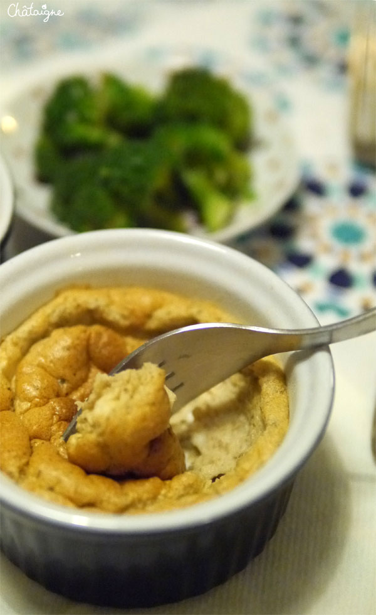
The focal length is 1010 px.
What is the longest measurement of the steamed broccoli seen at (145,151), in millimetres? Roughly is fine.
Around 120 millimeters.
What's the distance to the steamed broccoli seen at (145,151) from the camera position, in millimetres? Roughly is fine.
Around 553 millimeters.
